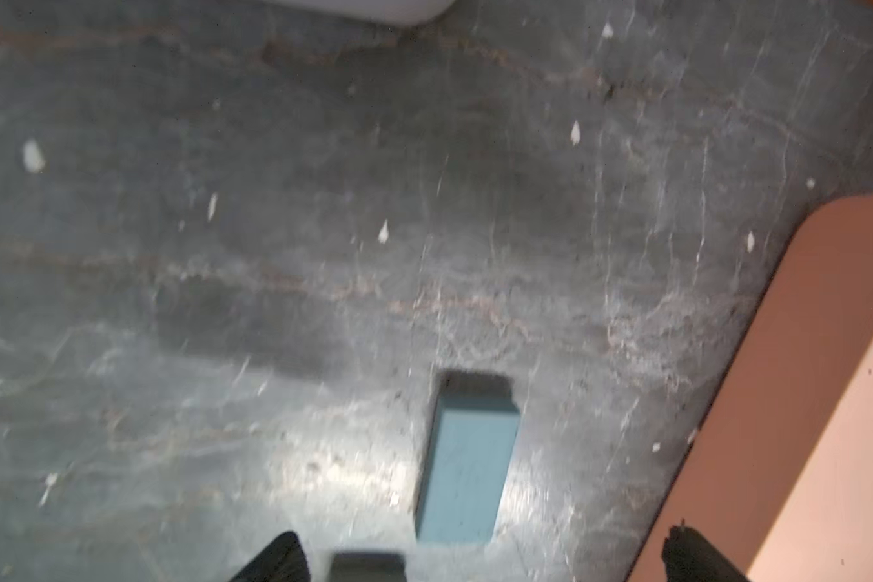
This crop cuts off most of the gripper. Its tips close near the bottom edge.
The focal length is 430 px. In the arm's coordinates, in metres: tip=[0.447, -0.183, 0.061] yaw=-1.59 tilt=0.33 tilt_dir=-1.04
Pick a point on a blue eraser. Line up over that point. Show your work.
Blue eraser: at (473, 420)
Where the gripper would land: (453, 463)
Gap right in the image ≈ 0.007 m
Gap up in the image ≈ 0.012 m
Image right, in the arm's axes = (cos(yaw), sin(yaw)) = (cos(-1.59), sin(-1.59)) = (-0.019, -1.000)
Image up, in the arm's axes = (-sin(yaw), cos(yaw)) = (1.000, -0.019)
Move = gap right × image right + gap up × image up = 0.007 × (-0.019, -1.000) + 0.012 × (1.000, -0.019) = (0.012, -0.007) m
Target = tip + move = (0.447, -0.183) + (0.012, -0.007) = (0.459, -0.190) m
Distance to move = √(0.012² + (-0.007)²) = 0.014 m
Lined up already (within 0.02 m)? 0.014 < 0.02, so yes
